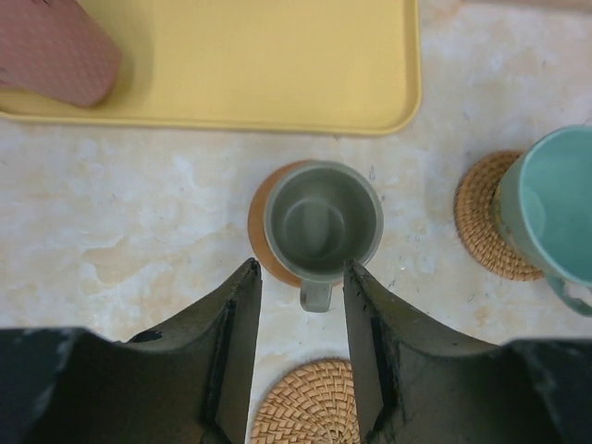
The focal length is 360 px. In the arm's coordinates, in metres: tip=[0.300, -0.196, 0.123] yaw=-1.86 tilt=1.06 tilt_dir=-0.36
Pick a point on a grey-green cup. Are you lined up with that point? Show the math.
Grey-green cup: pixel (324, 221)
Going straight down, the gripper lands at: (293, 274)
Error right in the picture ≈ 0.025 m
Error up in the picture ≈ 0.037 m
Picture right, in the arm's axes = (cos(yaw), sin(yaw)) = (cos(-1.86), sin(-1.86)) = (-0.285, -0.958)
Picture up, in the arm's axes = (-sin(yaw), cos(yaw)) = (0.958, -0.285)
Move = error right · picture right + error up · picture up = 0.025 · (-0.285, -0.958) + 0.037 · (0.958, -0.285) = (0.028, -0.034) m
Goal = tip + move = (0.300, -0.196) + (0.028, -0.034) = (0.328, -0.230) m
Distance to move = √(0.028² + (-0.034)²) = 0.044 m
Lined up (within 0.02 m)? 0.044 ≥ 0.02, so no
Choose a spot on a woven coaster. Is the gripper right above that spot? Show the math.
Woven coaster: pixel (486, 245)
Going straight down, the gripper lands at: (293, 274)
Error right in the picture ≈ 0.147 m
Error up in the picture ≈ 0.024 m
Picture right, in the arm's axes = (cos(yaw), sin(yaw)) = (cos(-1.86), sin(-1.86)) = (-0.285, -0.958)
Picture up, in the arm's axes = (-sin(yaw), cos(yaw)) = (0.958, -0.285)
Move = error right · picture right + error up · picture up = 0.147 · (-0.285, -0.958) + 0.024 · (0.958, -0.285) = (-0.019, -0.148) m
Goal = tip + move = (0.300, -0.196) + (-0.019, -0.148) = (0.281, -0.344) m
Distance to move = √((-0.019)² + (-0.148)²) = 0.149 m
Lined up (within 0.02 m)? 0.149 ≥ 0.02, so no
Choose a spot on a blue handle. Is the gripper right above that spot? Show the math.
Blue handle: pixel (576, 304)
Going straight down, the gripper lands at: (293, 274)
Error right in the picture ≈ 0.210 m
Error up in the picture ≈ -0.019 m
Picture right, in the arm's axes = (cos(yaw), sin(yaw)) = (cos(-1.86), sin(-1.86)) = (-0.285, -0.958)
Picture up, in the arm's axes = (-sin(yaw), cos(yaw)) = (0.958, -0.285)
Move = error right · picture right + error up · picture up = 0.210 · (-0.285, -0.958) + (-0.019) · (0.958, -0.285) = (-0.078, -0.196) m
Goal = tip + move = (0.300, -0.196) + (-0.078, -0.196) = (0.222, -0.392) m
Distance to move = √((-0.078)² + (-0.196)²) = 0.211 m
Lined up (within 0.02 m)? 0.211 ≥ 0.02, so no
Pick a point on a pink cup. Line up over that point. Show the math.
Pink cup: pixel (58, 55)
Going straight down, the gripper lands at: (293, 274)
Error right in the picture ≈ -0.128 m
Error up in the picture ≈ 0.116 m
Picture right, in the arm's axes = (cos(yaw), sin(yaw)) = (cos(-1.86), sin(-1.86)) = (-0.285, -0.958)
Picture up, in the arm's axes = (-sin(yaw), cos(yaw)) = (0.958, -0.285)
Move = error right · picture right + error up · picture up = -0.128 · (-0.285, -0.958) + 0.116 · (0.958, -0.285) = (0.148, 0.090) m
Goal = tip + move = (0.300, -0.196) + (0.148, 0.090) = (0.448, -0.106) m
Distance to move = √(0.148² + 0.090²) = 0.173 m
Lined up before the move (within 0.02 m)? 0.173 ≥ 0.02, so no
